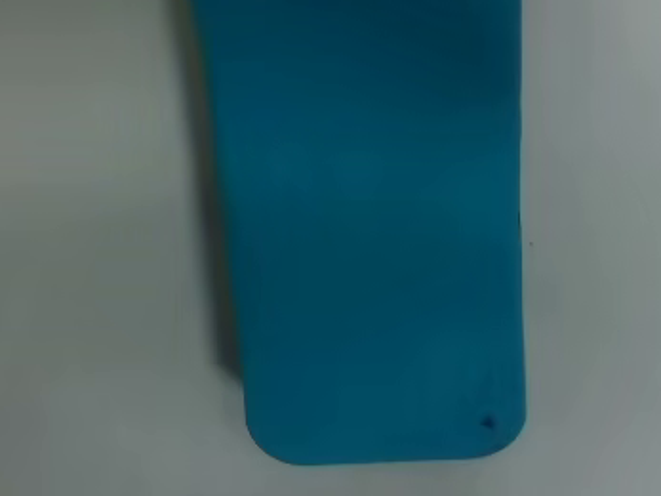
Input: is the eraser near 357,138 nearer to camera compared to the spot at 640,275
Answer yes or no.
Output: Yes
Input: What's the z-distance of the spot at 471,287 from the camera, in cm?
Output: Approx. 19.7 centimetres
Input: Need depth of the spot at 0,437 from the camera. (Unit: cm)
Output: Approx. 23.6 centimetres
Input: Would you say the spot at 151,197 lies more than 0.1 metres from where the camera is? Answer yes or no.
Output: Yes
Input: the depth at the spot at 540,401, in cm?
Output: Approx. 22.6 centimetres
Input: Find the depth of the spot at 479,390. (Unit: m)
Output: Approx. 0.205 metres
